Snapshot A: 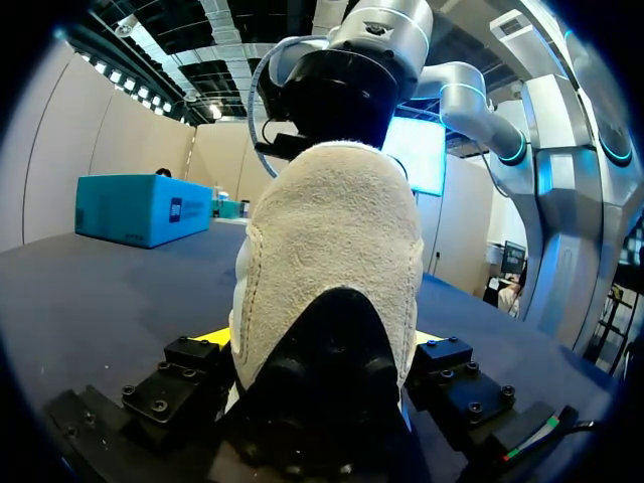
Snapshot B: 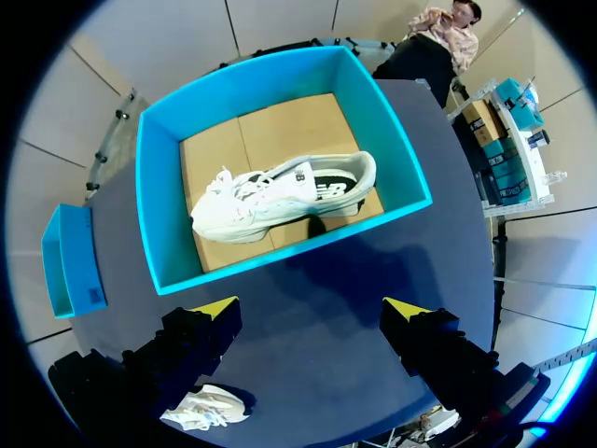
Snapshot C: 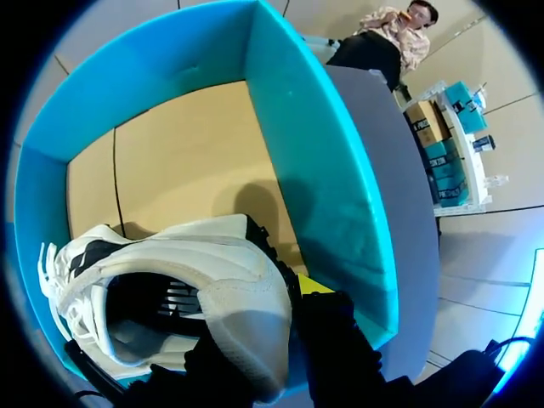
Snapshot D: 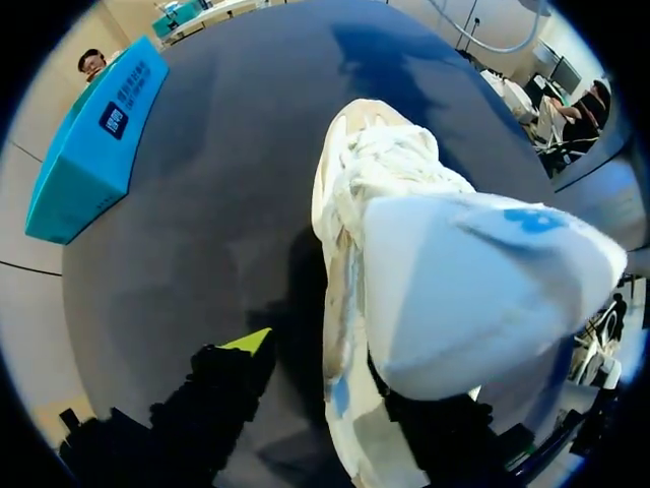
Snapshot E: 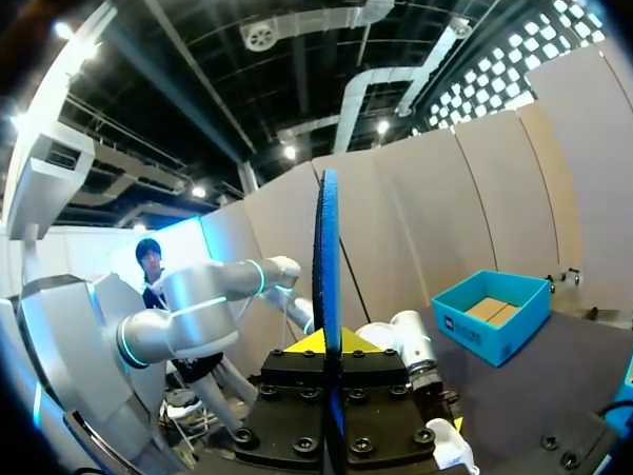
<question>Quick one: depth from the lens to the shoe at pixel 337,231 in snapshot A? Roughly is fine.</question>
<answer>Somewhere near 8 cm.</answer>
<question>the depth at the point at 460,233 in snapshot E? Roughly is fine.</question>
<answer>I'd estimate 173 cm.</answer>
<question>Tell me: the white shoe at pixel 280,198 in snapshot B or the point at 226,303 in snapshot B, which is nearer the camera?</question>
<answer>The point at 226,303 in snapshot B is in front.</answer>
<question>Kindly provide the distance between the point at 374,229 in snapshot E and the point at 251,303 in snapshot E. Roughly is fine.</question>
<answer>Roughly 136 cm in a straight line.</answer>
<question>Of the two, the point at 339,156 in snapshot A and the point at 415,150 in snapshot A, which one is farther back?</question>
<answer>the point at 415,150 in snapshot A</answer>
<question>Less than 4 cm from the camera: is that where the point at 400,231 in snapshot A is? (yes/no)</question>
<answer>No</answer>
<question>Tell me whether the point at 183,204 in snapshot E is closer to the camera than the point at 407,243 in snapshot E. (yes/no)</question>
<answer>No</answer>
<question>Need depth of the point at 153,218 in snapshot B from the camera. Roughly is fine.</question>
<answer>Close to 21 cm.</answer>
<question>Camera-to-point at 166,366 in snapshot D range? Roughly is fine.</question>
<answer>It's roughly 16 cm from the lens.</answer>
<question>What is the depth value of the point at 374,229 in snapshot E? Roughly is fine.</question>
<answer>It's about 183 cm away.</answer>
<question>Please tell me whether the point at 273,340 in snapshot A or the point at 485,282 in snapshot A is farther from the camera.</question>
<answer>It would be the point at 485,282 in snapshot A.</answer>
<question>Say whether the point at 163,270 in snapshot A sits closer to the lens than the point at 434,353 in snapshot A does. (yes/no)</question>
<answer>No</answer>
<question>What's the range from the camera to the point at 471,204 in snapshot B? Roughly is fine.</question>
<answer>I'd say 37 cm.</answer>
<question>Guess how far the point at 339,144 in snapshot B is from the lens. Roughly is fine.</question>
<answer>Looks like 35 cm.</answer>
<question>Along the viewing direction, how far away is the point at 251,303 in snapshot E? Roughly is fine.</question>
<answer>Close to 205 cm.</answer>
